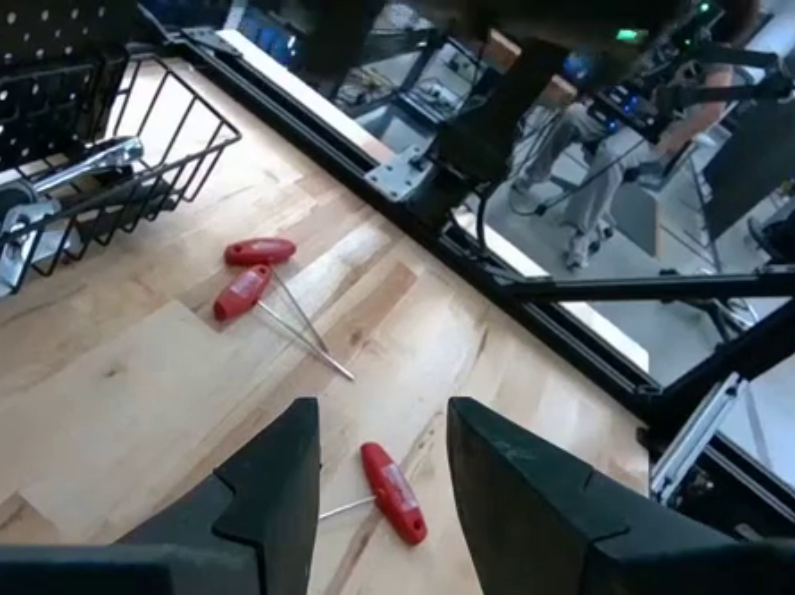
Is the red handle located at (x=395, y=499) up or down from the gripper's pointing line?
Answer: down
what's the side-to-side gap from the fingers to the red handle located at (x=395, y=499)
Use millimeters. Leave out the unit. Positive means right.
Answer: 29
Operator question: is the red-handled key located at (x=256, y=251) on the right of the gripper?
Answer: No
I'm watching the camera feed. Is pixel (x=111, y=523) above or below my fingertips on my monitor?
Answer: Below
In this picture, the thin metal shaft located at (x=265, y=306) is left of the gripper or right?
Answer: left
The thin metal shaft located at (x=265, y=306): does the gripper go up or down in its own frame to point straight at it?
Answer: down
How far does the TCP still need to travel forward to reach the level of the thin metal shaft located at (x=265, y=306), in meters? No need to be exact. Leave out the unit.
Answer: 0.37
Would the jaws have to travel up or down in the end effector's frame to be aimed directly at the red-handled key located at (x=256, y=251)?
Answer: down
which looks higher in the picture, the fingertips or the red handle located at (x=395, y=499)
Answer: The fingertips
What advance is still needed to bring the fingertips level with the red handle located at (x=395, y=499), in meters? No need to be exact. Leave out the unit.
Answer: 0.24
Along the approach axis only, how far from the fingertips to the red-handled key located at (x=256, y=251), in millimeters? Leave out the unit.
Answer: 406
